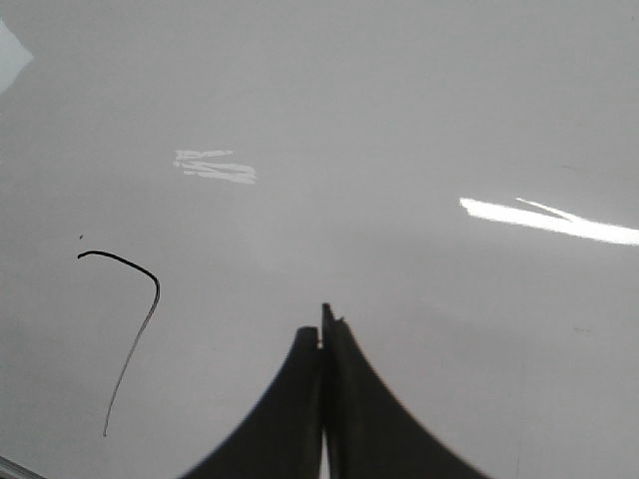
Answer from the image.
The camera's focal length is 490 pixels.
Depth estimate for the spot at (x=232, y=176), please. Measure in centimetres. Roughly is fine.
40 cm
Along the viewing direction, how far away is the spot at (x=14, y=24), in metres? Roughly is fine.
0.48 m
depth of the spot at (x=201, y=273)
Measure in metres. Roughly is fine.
0.41 m
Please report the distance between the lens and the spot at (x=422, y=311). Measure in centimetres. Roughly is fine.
34 cm
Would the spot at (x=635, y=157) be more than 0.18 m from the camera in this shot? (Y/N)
Y
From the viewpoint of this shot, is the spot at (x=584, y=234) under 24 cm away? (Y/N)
N
